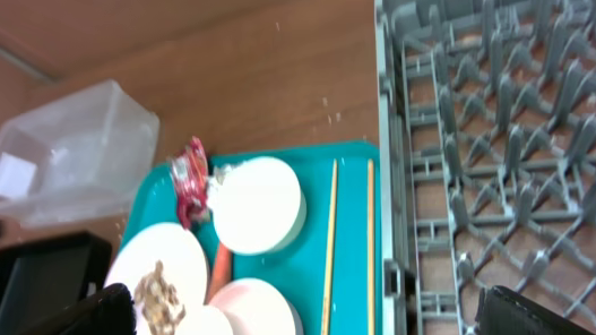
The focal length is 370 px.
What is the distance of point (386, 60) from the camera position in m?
0.39

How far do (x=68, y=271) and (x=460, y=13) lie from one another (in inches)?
27.78

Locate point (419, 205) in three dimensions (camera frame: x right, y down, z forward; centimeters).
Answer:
(13.3, 4.2, 39.9)

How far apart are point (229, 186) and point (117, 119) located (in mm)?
241

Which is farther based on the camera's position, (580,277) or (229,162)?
(229,162)

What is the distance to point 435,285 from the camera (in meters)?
0.36

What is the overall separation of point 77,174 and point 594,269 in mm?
797

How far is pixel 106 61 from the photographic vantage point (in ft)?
2.88

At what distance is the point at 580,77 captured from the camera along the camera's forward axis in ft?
1.07

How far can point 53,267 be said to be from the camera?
63.3cm

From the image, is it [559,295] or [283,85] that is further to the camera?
[283,85]

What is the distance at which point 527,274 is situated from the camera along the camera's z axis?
1.050 ft

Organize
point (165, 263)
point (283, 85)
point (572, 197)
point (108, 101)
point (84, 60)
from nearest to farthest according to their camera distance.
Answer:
point (572, 197), point (165, 263), point (283, 85), point (108, 101), point (84, 60)

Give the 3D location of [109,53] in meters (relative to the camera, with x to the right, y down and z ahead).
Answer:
(-0.444, -0.268, 0.871)

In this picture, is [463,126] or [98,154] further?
[98,154]

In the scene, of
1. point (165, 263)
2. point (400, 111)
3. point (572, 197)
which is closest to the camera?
point (572, 197)

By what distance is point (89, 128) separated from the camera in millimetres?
722

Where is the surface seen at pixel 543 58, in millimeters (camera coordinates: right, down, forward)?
(275, -122, 402)

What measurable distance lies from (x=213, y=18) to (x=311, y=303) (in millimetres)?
586

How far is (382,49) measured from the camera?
38.7 centimetres

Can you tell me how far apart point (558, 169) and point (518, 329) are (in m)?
0.34

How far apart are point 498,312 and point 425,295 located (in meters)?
0.29

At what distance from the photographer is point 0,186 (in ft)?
2.25
